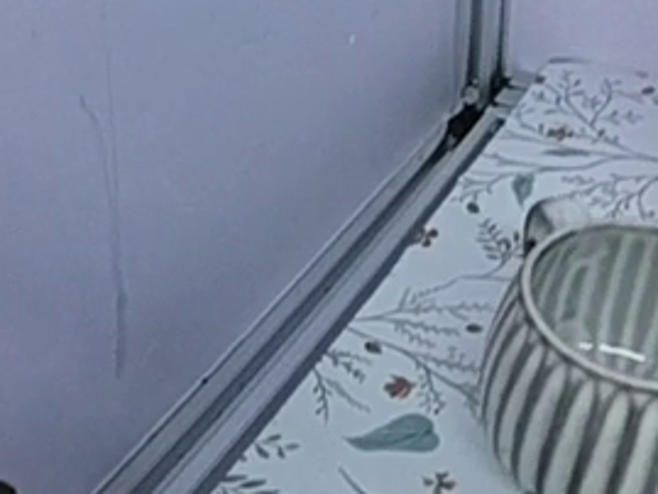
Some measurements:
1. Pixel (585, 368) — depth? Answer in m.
approx. 0.230 meters
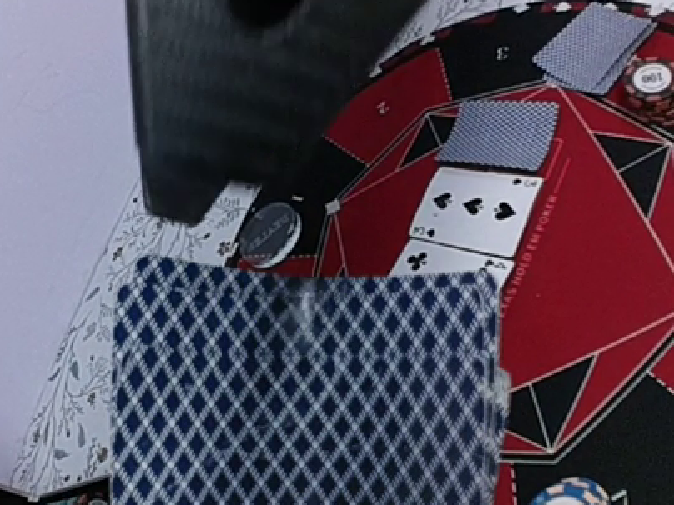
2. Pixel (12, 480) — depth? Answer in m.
approx. 0.547 meters
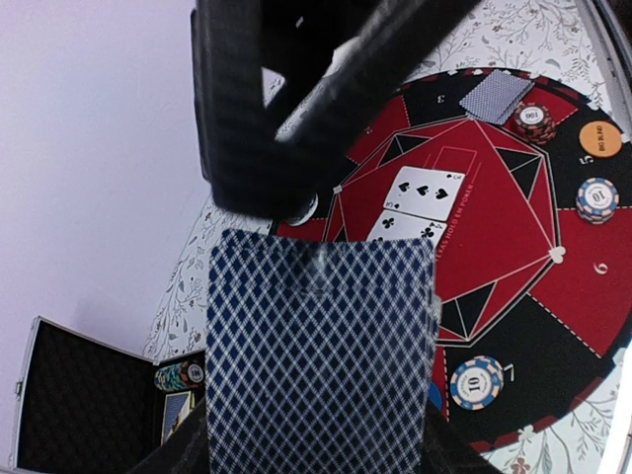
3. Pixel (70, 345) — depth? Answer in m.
approx. 0.358 meters
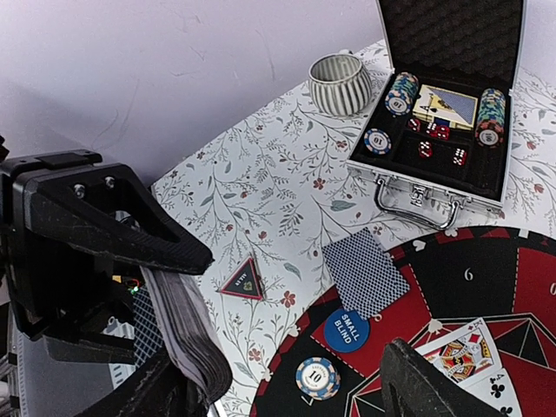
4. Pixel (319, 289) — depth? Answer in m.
approx. 0.327 meters
